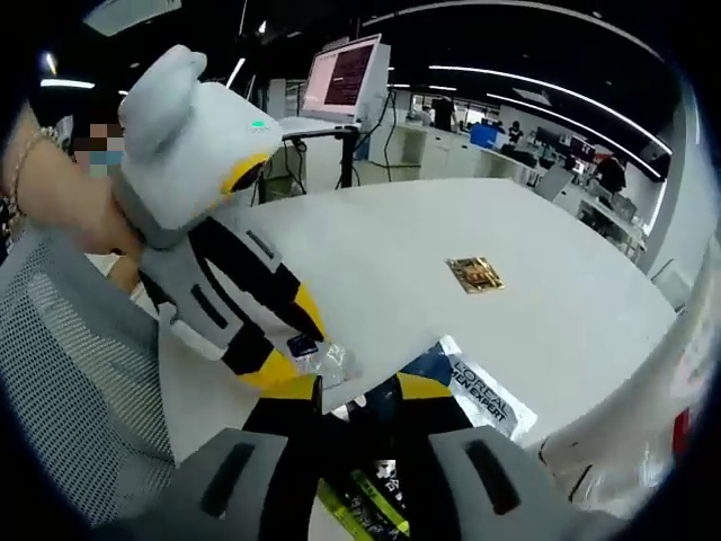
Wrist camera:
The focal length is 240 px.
Q1. How far does the stand near <347, 160> sit from the point at <323, 356>? I need it in millimetres. Number only.
A1. 655

Q2. How far does the camera sit from the stand near <347, 160>? I need it in millimetres. Number only.
A2. 688

Q3. What is the distance between the camera and the gold sachet near <475, 274>? I need it in millimetres. Number only.
A3. 281

